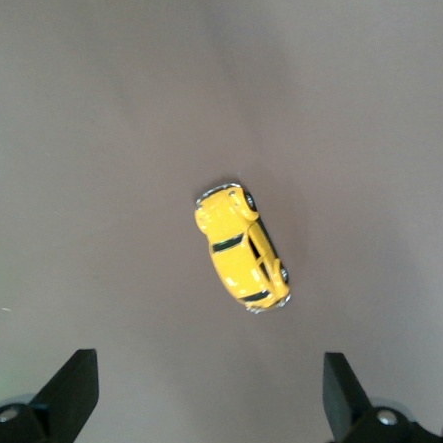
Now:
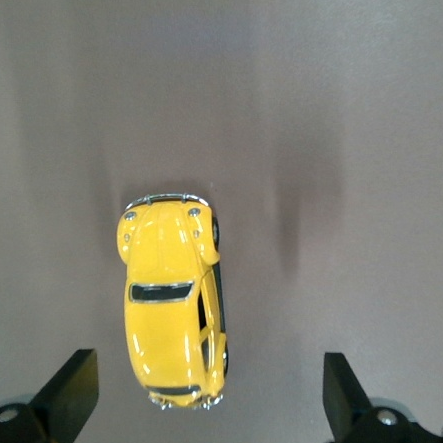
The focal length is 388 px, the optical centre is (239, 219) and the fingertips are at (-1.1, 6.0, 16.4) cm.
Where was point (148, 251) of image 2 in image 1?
[215, 224]
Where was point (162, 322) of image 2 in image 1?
[233, 259]
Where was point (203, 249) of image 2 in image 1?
[245, 213]
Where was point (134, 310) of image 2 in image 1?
[217, 257]
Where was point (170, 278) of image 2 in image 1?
[230, 234]
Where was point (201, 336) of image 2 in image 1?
[258, 261]
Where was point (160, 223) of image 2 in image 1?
[216, 206]
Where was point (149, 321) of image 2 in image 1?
[226, 260]
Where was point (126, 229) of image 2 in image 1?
[200, 215]
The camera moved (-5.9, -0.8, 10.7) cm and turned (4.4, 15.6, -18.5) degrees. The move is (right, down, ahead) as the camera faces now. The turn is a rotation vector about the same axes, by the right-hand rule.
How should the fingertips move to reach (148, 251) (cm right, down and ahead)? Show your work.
Same point in image 1: (215, 224)
Lens distortion: small
Without the rotation = (215, 224) rotated by (-4.4, -15.6, 18.5) degrees = (101, 229)
Shift in x = 101 - 148 = -47 px
Pixels from centre = 101 - 239 = -138 px
Depth = (focal length * move right - pixels from centre * move ahead) / shift = (388 * (-5.9) - (-138) * 10.7) / (-47) = (-2289.2 - (-1476.6)) / (-47) = -812.6 / (-47) = 17.3 cm
Right of the camera = (x - centre x) * depth / focal length = (148 - 239) * 17.3 / 388 = -4.1 cm
Down from the camera = (y - centre y) * depth / focal length = (251 - 219) * 17.3 / 388 = 1.4 cm
From the fingertips = (right, down, depth) - fingertips = (-4.1, 1.4, 17.3) - (-1.1, 6.0, 16.4) = (-3.0, -4.6, 0.9) cm
If I closed now, would that point be between the fingertips? no
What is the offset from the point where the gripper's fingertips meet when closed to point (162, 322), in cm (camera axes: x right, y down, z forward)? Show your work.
Same point in image 1: (233, 259)
Lens distortion: small
Without the rotation = (233, 259) rotated by (-4.4, -15.6, 18.5) degrees = (107, 270)
Shift in x = 107 - 162 = -55 px
Pixels from centre = 107 - 239 = -132 px
Depth = (focal length * move right - pixels from centre * move ahead) / shift = (388 * (-5.9) - (-132) * 10.7) / (-55) = (-2289.2 - (-1412.4)) / (-55) = -876.8 / (-55) = 15.9 cm
Right of the camera = (x - centre x) * depth / focal length = (162 - 239) * 15.9 / 388 = -3.2 cm
Down from the camera = (y - centre y) * depth / focal length = (322 - 219) * 15.9 / 388 = 4.2 cm
From the fingertips = (right, down, depth) - fingertips = (-3.2, 4.2, 15.9) - (-1.1, 6.0, 16.4) = (-2.1, -1.8, -0.5) cm
If I closed now, would that point be between the fingertips? maybe
